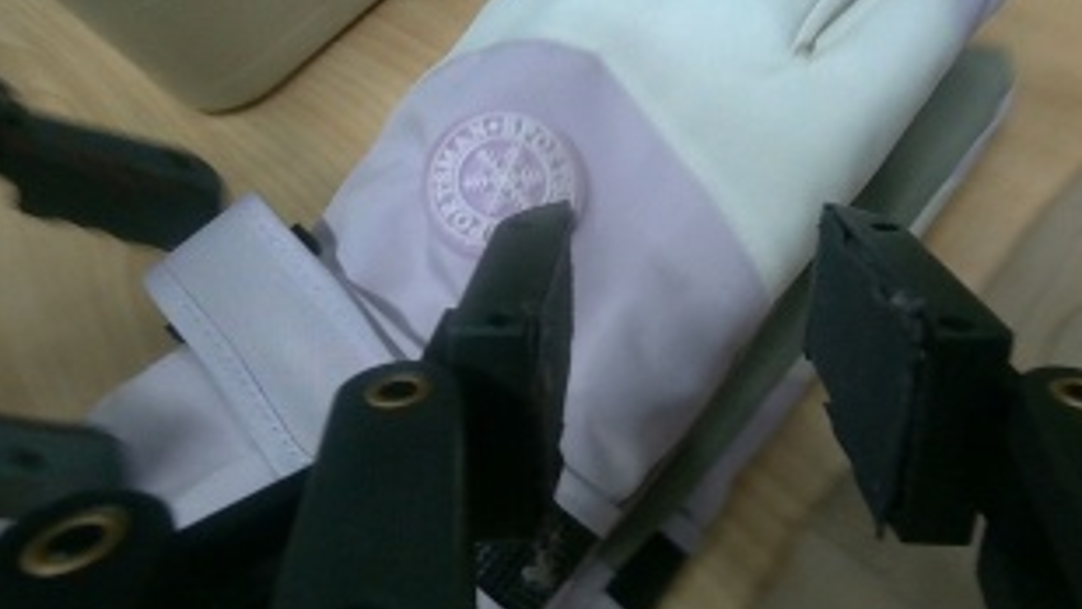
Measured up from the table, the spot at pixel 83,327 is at 0 mm.
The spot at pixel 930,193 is 18 mm above the table.
